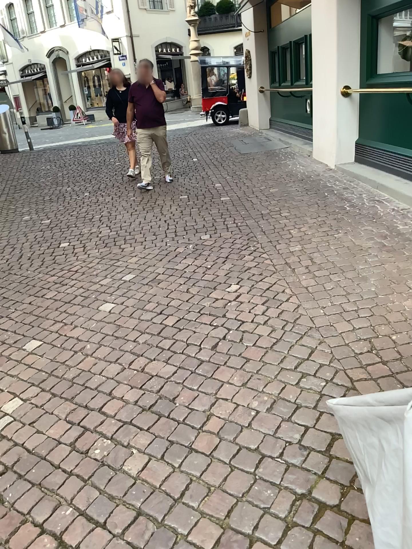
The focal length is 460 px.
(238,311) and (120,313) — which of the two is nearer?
(238,311)

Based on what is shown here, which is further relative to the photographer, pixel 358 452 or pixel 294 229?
pixel 294 229

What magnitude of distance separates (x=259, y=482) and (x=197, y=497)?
241mm

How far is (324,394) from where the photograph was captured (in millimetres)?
2129

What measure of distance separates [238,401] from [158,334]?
2.78ft

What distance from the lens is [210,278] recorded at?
3.51 m

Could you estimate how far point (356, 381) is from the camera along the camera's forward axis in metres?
2.17

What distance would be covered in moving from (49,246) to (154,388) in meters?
2.99

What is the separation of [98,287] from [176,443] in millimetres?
1948

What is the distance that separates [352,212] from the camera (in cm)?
448

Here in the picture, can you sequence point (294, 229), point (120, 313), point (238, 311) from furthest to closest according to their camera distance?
point (294, 229) > point (120, 313) > point (238, 311)

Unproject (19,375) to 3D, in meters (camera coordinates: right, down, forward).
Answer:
(-1.10, 0.63, 2.70)

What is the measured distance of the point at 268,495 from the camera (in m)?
1.67

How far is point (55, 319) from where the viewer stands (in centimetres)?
330

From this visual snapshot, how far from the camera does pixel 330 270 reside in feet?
11.0

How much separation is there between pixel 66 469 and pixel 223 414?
72 centimetres

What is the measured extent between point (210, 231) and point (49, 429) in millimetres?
2728

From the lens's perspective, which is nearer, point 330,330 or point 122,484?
point 122,484

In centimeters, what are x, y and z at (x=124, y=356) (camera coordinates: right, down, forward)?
(-48, 52, 270)

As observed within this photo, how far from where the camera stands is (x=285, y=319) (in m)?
2.81

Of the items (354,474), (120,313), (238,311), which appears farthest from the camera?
(120,313)

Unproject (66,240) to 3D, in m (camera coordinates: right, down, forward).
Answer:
(-1.51, -0.31, 4.98)

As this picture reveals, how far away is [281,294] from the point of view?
312 centimetres
